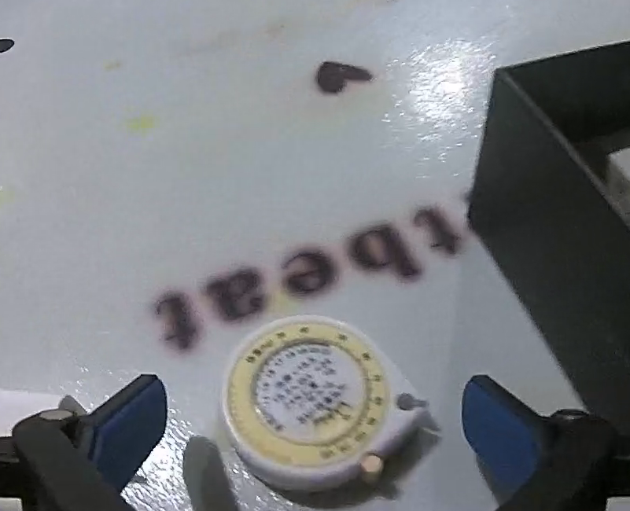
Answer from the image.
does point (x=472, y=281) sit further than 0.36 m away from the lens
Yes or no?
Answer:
No
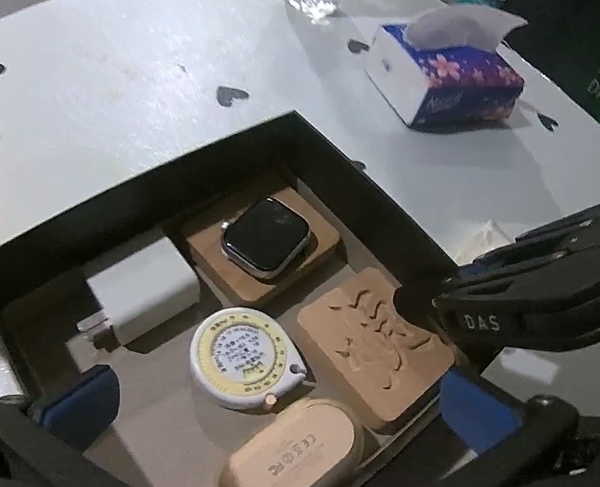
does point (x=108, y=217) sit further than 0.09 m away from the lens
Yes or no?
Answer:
Yes
